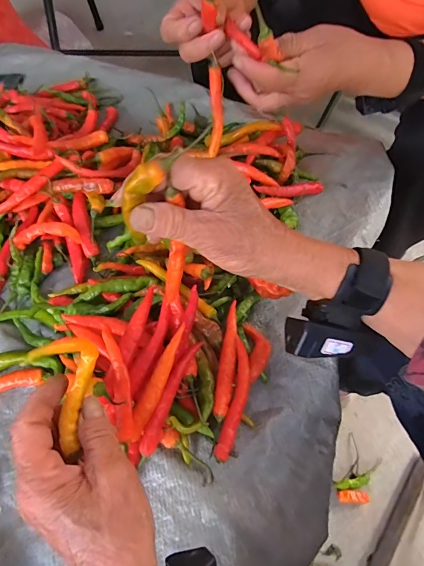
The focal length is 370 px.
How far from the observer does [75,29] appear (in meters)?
1.25

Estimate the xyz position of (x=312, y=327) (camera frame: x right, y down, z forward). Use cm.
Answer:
(7.7, 3.4, 28.3)

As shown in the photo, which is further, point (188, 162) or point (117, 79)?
point (117, 79)

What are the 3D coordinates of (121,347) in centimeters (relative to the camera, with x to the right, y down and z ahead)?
(-8.0, 5.7, 32.4)

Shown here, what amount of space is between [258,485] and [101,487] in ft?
0.51

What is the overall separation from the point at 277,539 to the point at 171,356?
16.7 cm

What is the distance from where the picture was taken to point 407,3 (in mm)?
577

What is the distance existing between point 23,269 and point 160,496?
0.949ft

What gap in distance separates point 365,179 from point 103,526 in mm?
461

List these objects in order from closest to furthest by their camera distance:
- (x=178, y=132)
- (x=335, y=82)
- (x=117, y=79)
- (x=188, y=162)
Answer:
1. (x=188, y=162)
2. (x=335, y=82)
3. (x=178, y=132)
4. (x=117, y=79)

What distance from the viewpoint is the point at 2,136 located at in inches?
18.05

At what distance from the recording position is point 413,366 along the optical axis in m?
0.29

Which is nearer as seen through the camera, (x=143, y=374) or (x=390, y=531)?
(x=143, y=374)

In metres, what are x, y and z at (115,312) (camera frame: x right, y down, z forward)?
(-0.097, 0.030, 0.372)

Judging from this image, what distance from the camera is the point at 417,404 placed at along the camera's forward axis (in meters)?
0.34

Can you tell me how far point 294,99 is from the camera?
39.2 centimetres

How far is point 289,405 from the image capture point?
1.124 feet

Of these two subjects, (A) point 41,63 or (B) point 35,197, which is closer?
(B) point 35,197

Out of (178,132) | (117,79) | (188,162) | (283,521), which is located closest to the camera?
(188,162)

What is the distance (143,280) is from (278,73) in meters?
0.24

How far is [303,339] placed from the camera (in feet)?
0.93

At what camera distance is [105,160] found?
1.500 ft

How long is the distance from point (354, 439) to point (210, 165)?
67.8 centimetres
